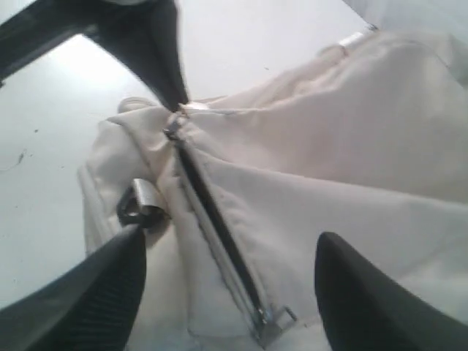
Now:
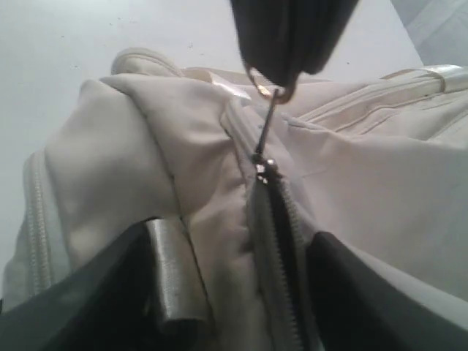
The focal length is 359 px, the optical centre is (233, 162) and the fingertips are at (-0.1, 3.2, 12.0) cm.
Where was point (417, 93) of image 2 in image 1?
[327, 64]
